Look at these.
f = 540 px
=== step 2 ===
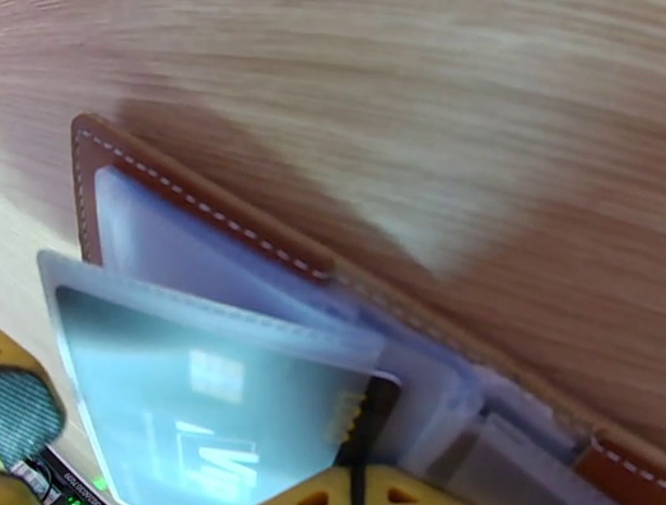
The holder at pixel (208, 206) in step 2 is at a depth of 8 cm.
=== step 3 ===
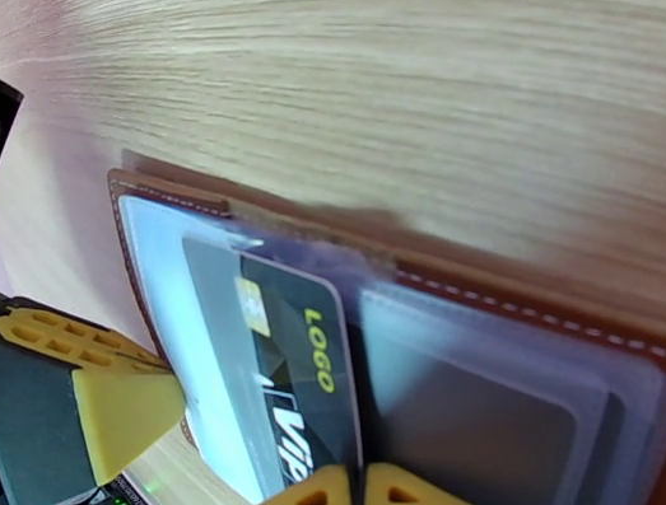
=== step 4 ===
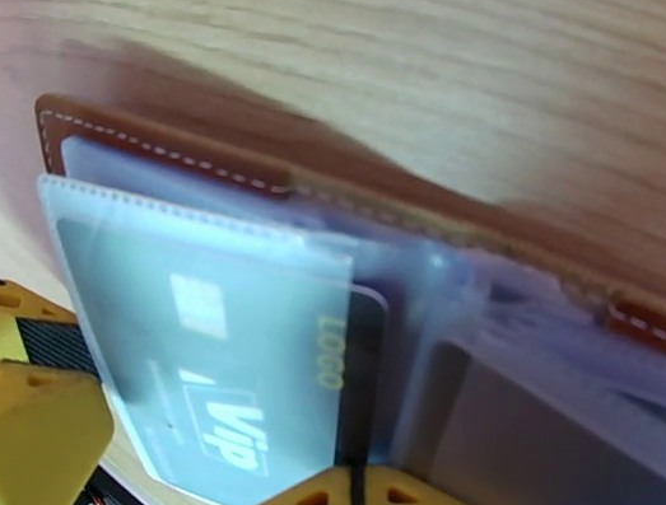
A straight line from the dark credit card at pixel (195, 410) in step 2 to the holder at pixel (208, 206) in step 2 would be 3 cm long.
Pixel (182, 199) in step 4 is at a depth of 8 cm.
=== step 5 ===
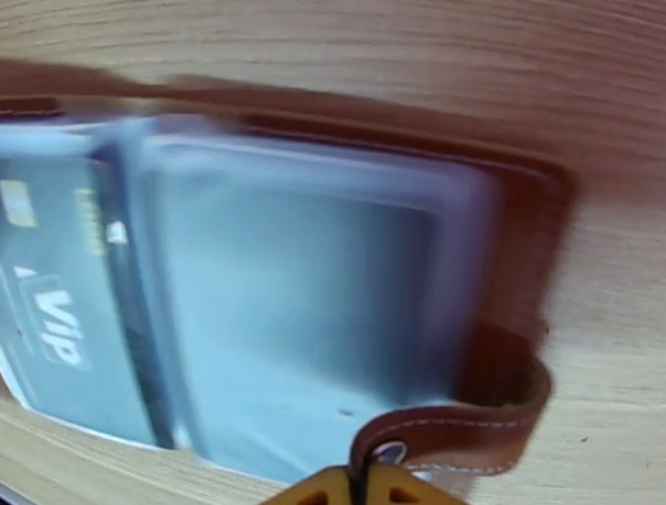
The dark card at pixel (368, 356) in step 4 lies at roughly 7 cm from the camera.
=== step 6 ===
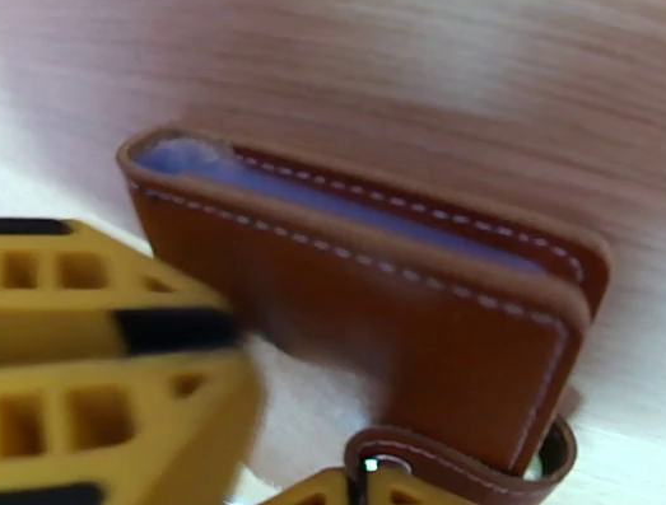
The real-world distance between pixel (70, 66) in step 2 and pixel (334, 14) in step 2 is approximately 7 cm.
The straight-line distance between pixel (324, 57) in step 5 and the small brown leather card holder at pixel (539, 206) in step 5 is 4 cm.
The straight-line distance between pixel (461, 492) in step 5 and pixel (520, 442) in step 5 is 4 cm.
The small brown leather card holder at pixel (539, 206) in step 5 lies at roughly 9 cm from the camera.
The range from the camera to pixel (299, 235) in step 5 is 9 cm.
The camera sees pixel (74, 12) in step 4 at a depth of 8 cm.
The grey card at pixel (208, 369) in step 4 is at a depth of 9 cm.
